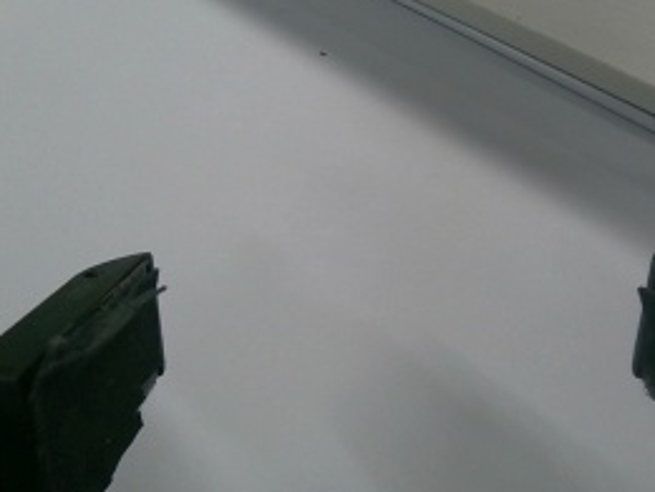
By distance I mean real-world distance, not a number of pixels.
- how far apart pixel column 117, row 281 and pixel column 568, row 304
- 11.8 centimeters
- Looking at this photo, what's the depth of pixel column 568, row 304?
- 14.8 centimeters
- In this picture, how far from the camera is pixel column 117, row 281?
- 8.3 centimeters
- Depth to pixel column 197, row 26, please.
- 22.9 centimeters
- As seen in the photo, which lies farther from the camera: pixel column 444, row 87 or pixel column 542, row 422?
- Pixel column 444, row 87
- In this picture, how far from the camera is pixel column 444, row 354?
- 14.4 centimeters
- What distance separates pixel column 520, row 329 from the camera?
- 14.5 centimeters
